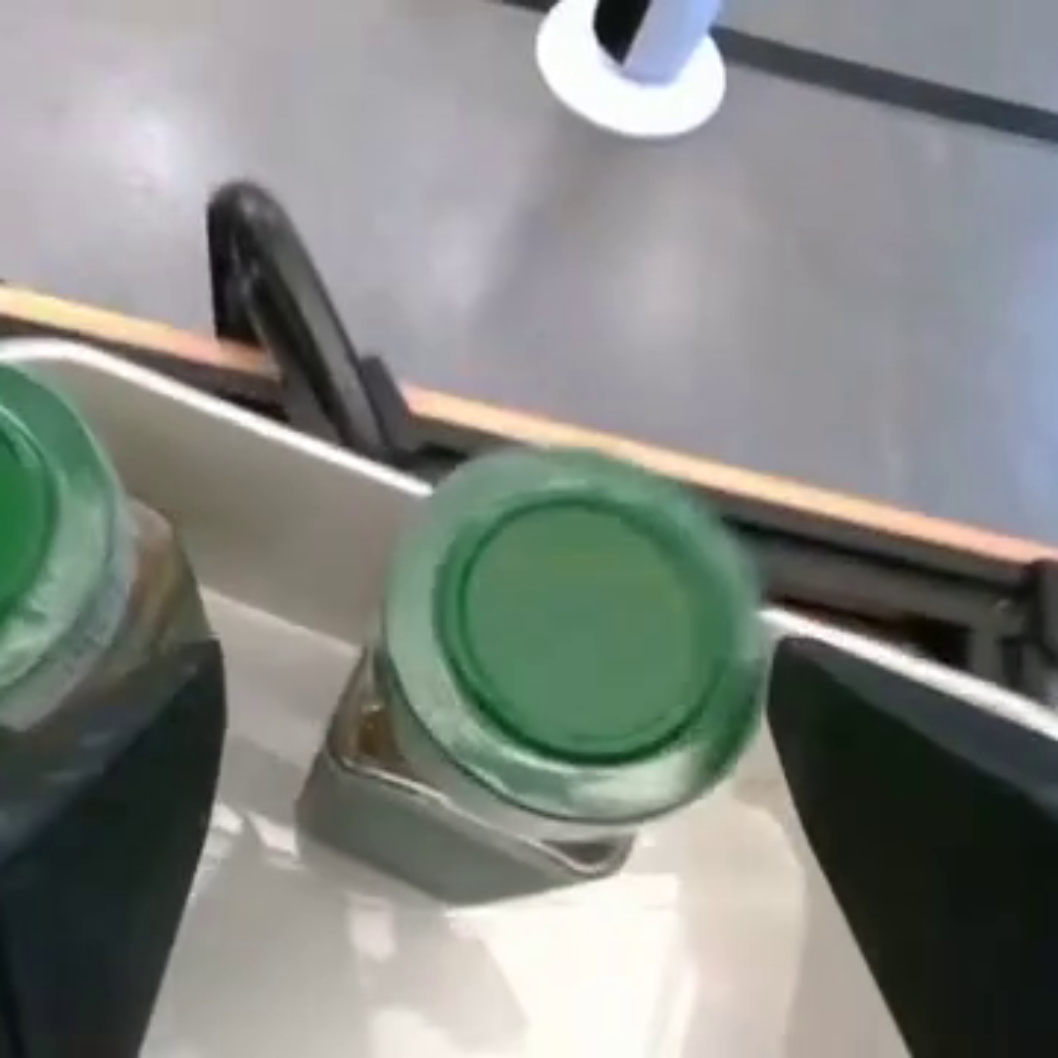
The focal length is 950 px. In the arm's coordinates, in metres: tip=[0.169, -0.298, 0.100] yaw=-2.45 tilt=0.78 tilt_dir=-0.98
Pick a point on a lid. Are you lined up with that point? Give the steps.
Lid: pixel (574, 598)
Going straight down, the gripper lands at: (497, 685)
Offset right in the picture ≈ 0.008 m
Offset up in the picture ≈ 0.009 m
Picture right, in the arm's axes = (cos(yaw), sin(yaw)) = (cos(-2.45), sin(-2.45)) = (-0.770, -0.638)
Picture up, in the arm's axes = (-sin(yaw), cos(yaw)) = (0.638, -0.770)
Move = offset right × picture right + offset up × picture up = 0.008 × (-0.770, -0.638) + 0.009 × (0.638, -0.770) = (0.000, -0.012) m
New position = tip + move = (0.169, -0.298) + (0.000, -0.012) = (0.169, -0.310) m
Distance to move = √(0.000² + (-0.012)²) = 0.012 m
Lined up (within 0.02 m)? 0.012 < 0.02, so yes
